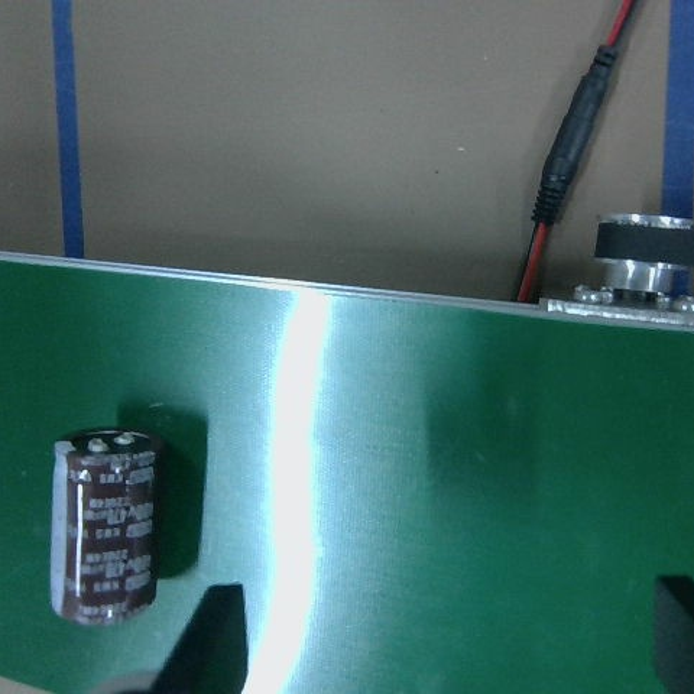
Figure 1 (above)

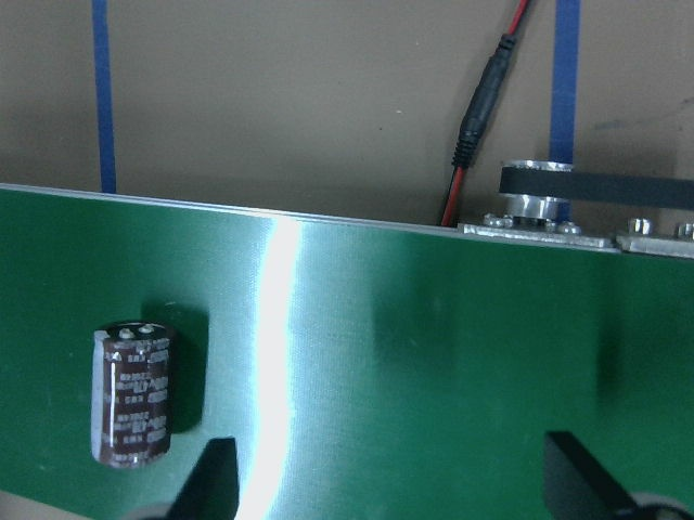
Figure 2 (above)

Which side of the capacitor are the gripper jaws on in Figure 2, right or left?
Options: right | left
right
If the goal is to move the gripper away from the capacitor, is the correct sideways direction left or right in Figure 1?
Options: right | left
right
